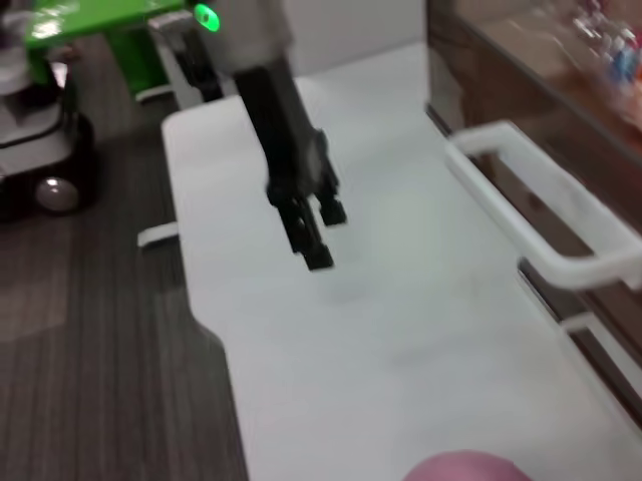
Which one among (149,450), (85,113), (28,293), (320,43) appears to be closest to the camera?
(320,43)

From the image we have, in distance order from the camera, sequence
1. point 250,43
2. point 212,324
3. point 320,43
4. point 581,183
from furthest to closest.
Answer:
point 320,43 → point 212,324 → point 250,43 → point 581,183

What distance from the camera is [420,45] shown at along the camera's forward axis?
851 mm

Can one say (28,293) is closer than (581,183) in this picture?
No

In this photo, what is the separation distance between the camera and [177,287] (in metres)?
1.578

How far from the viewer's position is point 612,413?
42.4 centimetres

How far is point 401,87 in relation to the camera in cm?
77.7

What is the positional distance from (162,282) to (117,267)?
16.3cm

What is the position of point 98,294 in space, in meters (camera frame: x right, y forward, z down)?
(-0.534, 1.624, 0.154)

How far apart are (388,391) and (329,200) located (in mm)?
149

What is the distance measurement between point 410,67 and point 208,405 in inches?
33.26

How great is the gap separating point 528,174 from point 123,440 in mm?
1222

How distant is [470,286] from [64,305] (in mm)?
1352

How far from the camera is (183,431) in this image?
1293 millimetres

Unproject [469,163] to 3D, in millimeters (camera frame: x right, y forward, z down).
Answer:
(71, 269, -31)

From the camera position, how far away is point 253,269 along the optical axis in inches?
22.91

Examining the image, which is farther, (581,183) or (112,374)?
(112,374)

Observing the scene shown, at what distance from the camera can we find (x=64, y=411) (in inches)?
54.67

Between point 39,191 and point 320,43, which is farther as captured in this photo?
point 39,191

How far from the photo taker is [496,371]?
46.0 cm

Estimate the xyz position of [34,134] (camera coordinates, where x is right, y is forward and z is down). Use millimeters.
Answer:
(-734, 1707, -273)

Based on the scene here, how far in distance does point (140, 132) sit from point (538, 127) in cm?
202.3

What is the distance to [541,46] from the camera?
1.104 feet
